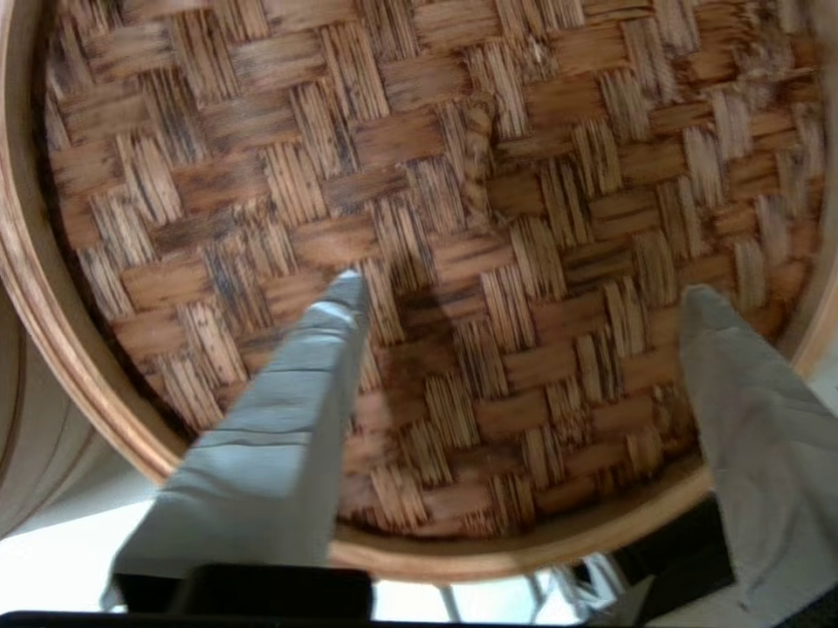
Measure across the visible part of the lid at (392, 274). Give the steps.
Actual size: about 24.0 cm
Edges: (76, 274), (811, 274)
Size in pixels = 811 - 76 = 735 px
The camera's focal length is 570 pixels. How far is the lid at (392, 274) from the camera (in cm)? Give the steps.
Depth = focal length * actual size / size in pixels = 570 * 24.0 / 735 = 18.6 cm
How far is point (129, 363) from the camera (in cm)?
17.0
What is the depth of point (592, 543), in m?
0.19
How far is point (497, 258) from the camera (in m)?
0.18
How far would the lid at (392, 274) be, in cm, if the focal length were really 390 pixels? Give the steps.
Depth = focal length * actual size / size in pixels = 390 * 24.0 / 735 = 12.7 cm
